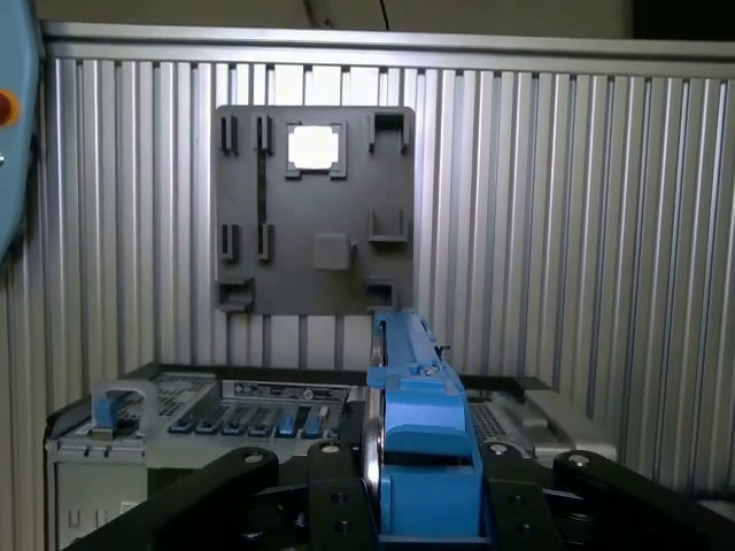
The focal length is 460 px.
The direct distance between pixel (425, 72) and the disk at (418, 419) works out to 17.5 inches.
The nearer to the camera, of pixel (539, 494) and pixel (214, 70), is pixel (539, 494).
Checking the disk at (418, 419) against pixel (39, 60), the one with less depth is the disk at (418, 419).
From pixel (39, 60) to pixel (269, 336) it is 13.9 inches.
